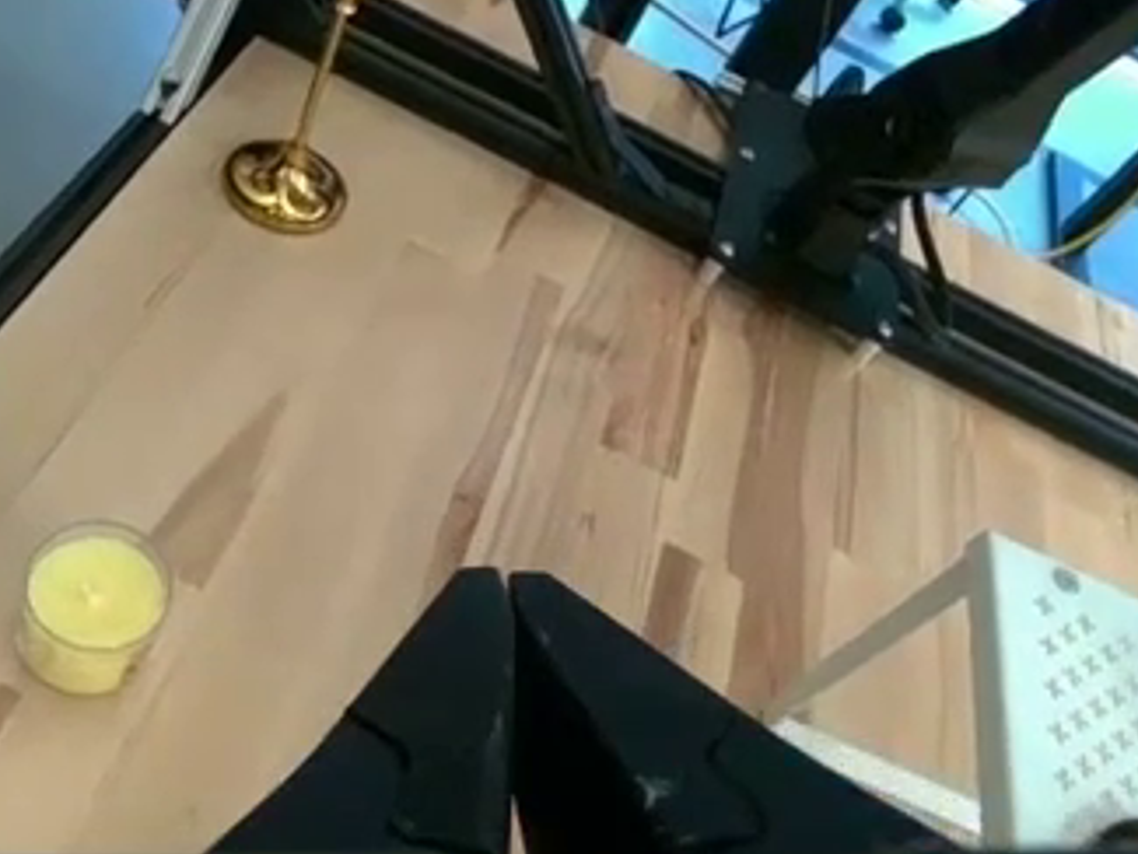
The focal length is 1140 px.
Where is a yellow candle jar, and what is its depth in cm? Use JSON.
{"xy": [99, 589], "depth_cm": 40.0}
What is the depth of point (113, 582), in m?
0.403
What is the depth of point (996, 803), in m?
0.329
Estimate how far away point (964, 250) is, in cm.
79.8
